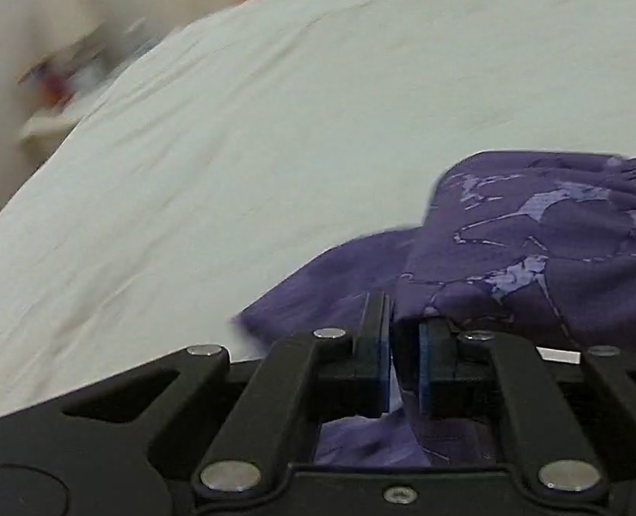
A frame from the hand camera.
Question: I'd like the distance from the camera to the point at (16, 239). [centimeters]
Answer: 91 centimeters

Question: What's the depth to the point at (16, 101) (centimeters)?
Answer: 173 centimeters

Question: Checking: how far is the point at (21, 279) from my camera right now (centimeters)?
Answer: 80 centimeters

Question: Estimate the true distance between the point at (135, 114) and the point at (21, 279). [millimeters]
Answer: 504 millimeters

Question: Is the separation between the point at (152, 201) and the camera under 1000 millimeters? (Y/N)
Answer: Y

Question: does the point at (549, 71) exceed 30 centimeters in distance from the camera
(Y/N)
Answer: Y

